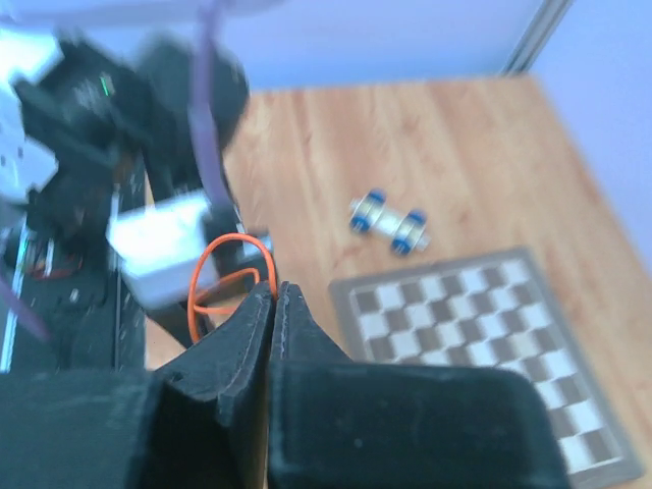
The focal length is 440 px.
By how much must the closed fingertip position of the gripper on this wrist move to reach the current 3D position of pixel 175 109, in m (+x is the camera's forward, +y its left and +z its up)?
(0.087, 0.065, 0.092)

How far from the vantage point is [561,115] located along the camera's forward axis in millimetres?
789

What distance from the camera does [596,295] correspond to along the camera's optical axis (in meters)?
0.634

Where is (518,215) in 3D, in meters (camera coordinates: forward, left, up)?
(0.683, -0.287, 0.044)

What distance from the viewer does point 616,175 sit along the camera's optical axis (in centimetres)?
69.9

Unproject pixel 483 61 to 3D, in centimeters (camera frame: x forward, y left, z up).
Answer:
(84.2, -29.3, 34.3)

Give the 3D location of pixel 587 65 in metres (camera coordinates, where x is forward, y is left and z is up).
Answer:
(0.728, -0.415, 0.285)

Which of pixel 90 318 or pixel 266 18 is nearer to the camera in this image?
pixel 90 318

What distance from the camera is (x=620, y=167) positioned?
69.0 centimetres

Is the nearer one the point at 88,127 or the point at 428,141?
the point at 88,127

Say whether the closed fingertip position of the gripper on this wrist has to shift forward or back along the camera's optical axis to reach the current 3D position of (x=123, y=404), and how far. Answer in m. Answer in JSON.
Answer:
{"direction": "back", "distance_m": 0.116}

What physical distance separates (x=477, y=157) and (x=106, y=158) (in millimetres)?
600

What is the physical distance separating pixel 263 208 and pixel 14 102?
0.383m

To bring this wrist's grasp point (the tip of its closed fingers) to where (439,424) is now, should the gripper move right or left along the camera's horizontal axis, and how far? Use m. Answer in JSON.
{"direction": "right", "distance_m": 0.027}

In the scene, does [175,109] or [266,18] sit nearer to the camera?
[175,109]

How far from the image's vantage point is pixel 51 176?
43.0 centimetres

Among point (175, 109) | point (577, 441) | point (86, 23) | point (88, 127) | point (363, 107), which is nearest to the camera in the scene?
point (175, 109)

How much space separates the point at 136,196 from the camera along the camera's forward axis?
62.4cm

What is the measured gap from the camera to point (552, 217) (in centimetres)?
68.9

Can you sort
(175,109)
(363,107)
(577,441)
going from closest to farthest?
(175,109)
(577,441)
(363,107)

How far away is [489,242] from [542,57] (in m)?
0.405

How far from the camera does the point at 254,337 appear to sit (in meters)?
0.096

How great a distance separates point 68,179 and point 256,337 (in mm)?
444

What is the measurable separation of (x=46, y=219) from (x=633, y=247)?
791mm

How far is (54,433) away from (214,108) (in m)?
0.234

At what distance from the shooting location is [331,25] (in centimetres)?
70.6

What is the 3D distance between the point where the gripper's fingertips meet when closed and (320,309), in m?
0.430
